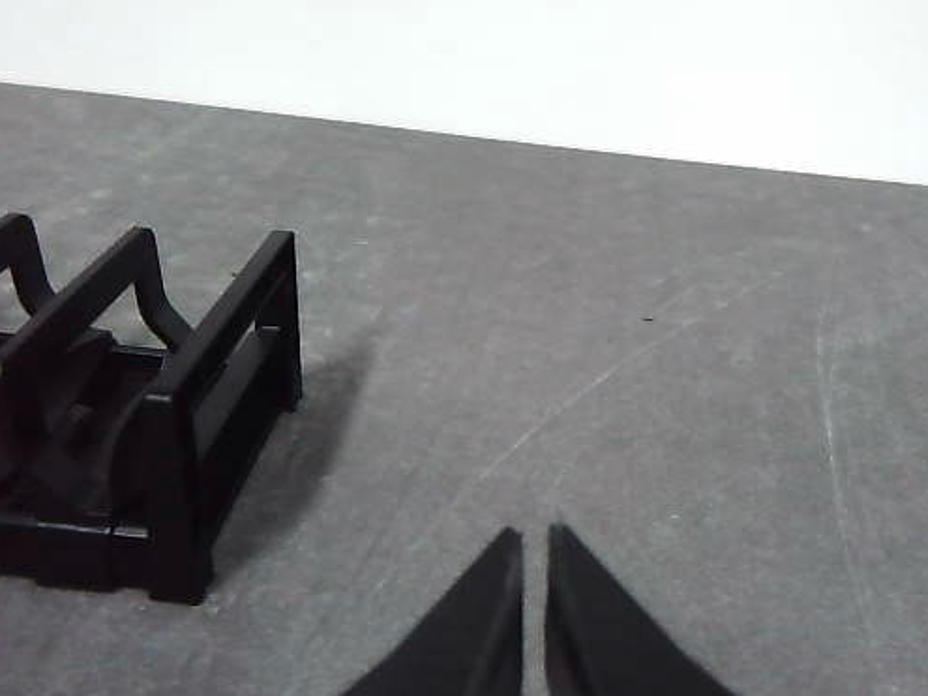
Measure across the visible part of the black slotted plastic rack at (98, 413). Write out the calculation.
Actual span ~ 11.9 cm
Opposite edges: (93, 588), (115, 243)
Apparent span = sqrt((115 - 93)**2 + (588 - 243)**2) = 346 px
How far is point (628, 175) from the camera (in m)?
0.669
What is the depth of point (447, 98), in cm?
69.9
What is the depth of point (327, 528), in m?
0.303
